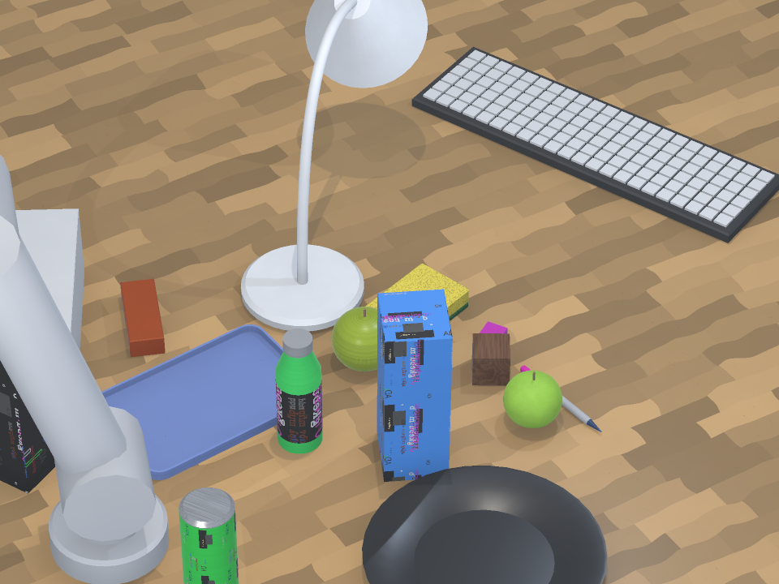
Operator: At what distance from the camera does the box near [413, 384] appear?
Robot: 2.65 meters or so.
Operator: Tell me which of the bottle near [299, 394] and the keyboard near [600, 143] sits nearer to the lens.
Robot: Looks like the bottle.
Operator: Could you estimate how much farther the point at [383, 186] is from the camera than the point at [194, 538]?
Robot: The point at [383, 186] sits 0.57 meters further back.
Operator: What's the z-distance of the tray near [203, 399] from the camera?
Robot: It's 2.82 meters away.
Operator: Camera-wise, the point at [311, 347] or the point at [647, 99], which is closer?
Robot: The point at [311, 347] is nearer.
Operator: How far back from the lens is the point at [349, 299]?
Robot: I'd say 2.92 meters.
Operator: So how far is the bottle near [299, 394] from the keyboard near [600, 143]?
Robot: Around 0.60 meters, point to point.
Operator: The point at [315, 440] is how far from the camera?
Robot: It's roughly 2.76 meters from the lens.
